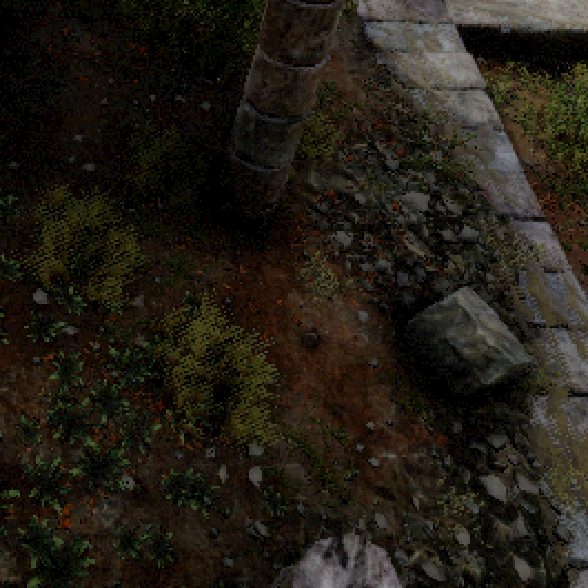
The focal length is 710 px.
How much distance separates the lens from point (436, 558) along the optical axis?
5398mm

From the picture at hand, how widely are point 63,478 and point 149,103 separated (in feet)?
12.1

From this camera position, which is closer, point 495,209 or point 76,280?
point 76,280

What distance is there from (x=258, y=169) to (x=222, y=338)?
1.38 m

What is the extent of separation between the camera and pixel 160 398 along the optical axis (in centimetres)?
489

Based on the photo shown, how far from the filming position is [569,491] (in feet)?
20.2

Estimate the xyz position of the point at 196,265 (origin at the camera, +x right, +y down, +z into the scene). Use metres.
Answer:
(-0.80, -0.25, 5.67)

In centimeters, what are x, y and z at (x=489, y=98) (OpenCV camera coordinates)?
(225, -238, 885)

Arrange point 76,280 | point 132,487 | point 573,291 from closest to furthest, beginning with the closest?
point 132,487 → point 76,280 → point 573,291

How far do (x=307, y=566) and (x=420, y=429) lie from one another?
2.68m

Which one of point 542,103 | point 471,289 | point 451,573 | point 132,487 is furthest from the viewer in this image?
point 542,103

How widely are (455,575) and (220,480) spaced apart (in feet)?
5.51

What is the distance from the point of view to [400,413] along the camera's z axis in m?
5.91

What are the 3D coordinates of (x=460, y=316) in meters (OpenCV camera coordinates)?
(1.21, 0.11, 6.05)

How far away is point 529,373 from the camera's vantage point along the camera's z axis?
22.0 ft

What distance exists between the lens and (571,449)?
20.9 feet

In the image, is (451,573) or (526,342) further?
(526,342)

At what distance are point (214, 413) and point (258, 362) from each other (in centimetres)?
49

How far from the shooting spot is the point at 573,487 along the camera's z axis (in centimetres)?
618

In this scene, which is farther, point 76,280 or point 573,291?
point 573,291

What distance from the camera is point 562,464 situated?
20.4 feet

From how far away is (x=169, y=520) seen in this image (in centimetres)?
459

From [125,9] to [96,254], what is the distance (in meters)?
3.11
